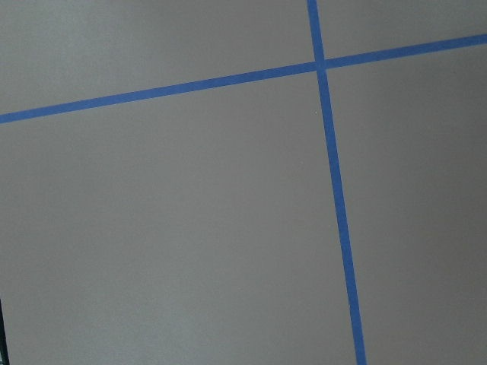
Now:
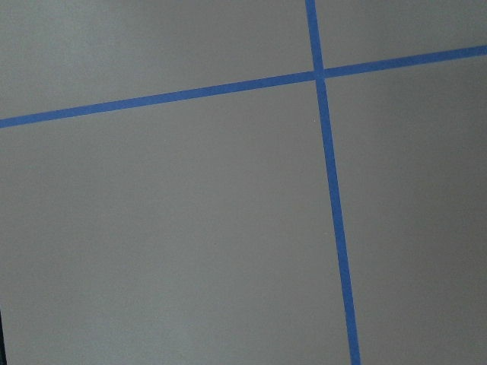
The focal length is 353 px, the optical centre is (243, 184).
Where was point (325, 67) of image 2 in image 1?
[326, 57]
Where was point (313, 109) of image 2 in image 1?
[314, 101]
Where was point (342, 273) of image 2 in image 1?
[346, 265]
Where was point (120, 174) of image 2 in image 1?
[121, 169]
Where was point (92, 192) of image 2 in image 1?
[92, 187]
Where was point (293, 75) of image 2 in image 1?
[294, 66]
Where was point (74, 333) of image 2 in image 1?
[76, 330]
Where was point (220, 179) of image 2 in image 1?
[221, 172]
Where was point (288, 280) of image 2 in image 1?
[292, 272]
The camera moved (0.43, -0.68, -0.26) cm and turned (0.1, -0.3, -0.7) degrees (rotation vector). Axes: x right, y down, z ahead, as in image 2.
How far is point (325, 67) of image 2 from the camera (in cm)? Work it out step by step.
In image 1: (326, 57)
Lens distortion: small
With the camera's turn undone = (326, 57) rotated by (-0.1, 0.3, 0.7) degrees = (329, 59)
Parallax in y = 59 - 67 = -8 px, too small to triangulate
Depth ≈ 37.4 cm
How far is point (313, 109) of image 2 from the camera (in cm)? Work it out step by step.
In image 1: (314, 101)
Lens distortion: small
With the camera's turn undone = (314, 101) rotated by (-0.1, 0.3, 0.7) degrees = (317, 102)
Parallax in y = 102 - 109 = -7 px, too small to triangulate
Depth ≈ 37.6 cm
